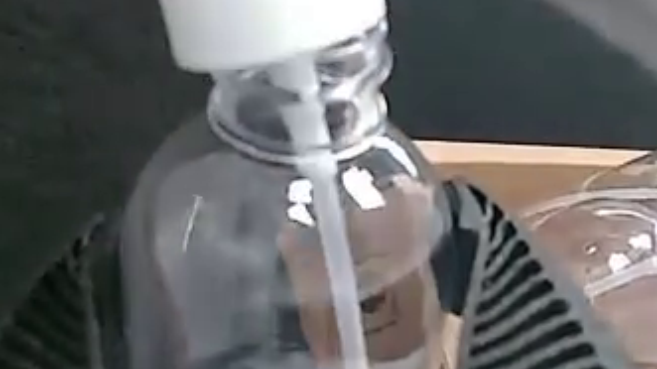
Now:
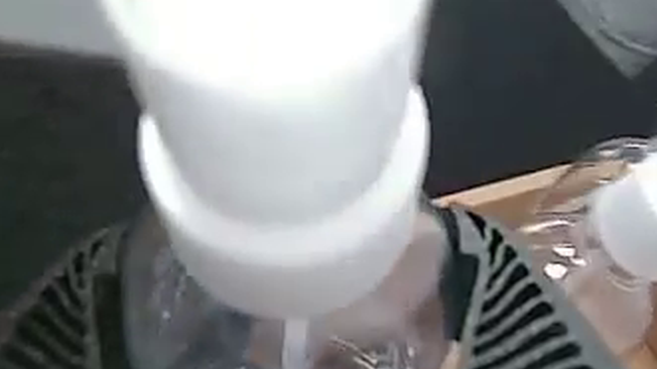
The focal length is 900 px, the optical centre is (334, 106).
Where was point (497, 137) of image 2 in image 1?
[541, 104]
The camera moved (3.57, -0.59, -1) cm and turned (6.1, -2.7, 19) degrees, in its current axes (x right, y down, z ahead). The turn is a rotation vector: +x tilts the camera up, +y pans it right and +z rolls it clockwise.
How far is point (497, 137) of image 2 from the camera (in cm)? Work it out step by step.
Match in image 1: (541, 104)
Lens distortion: small
With the camera's turn undone = (541, 104) rotated by (-6.1, 2.7, -19) degrees = (589, 123)
Parallax in x = 589 - 497 = 92 px
Pixels from centre = 589 - 334 = 255 px
Depth = (focal length * move right - pixels from centre * move ahead) / parallax = (900 * 3.57 - 255 * (-1)) / 92 = (3213 - (-255)) / 92 = 3468 / 92 = 37.7 cm
